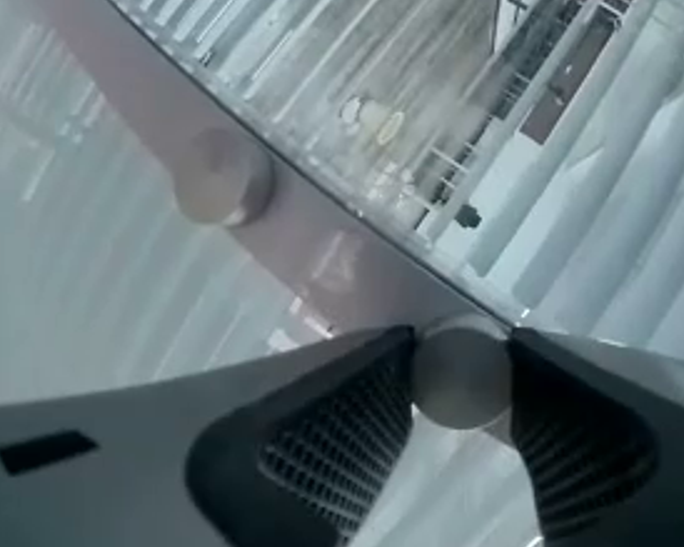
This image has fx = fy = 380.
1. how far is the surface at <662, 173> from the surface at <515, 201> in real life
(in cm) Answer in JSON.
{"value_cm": 6.7}
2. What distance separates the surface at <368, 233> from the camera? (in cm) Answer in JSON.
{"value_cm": 12.8}
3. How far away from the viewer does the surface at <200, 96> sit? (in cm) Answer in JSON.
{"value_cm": 14.4}
